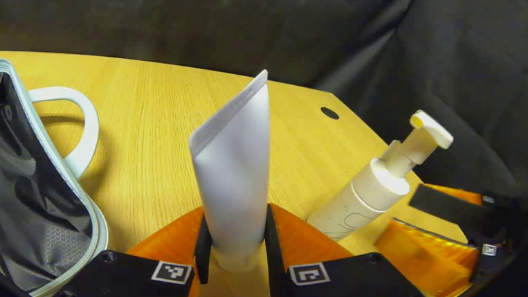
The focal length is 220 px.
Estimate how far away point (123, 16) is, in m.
0.331
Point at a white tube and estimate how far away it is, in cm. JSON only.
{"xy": [232, 139], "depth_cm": 7.3}
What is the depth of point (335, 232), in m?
0.157
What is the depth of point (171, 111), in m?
0.313
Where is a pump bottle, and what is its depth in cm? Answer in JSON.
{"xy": [376, 187], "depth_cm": 12.6}
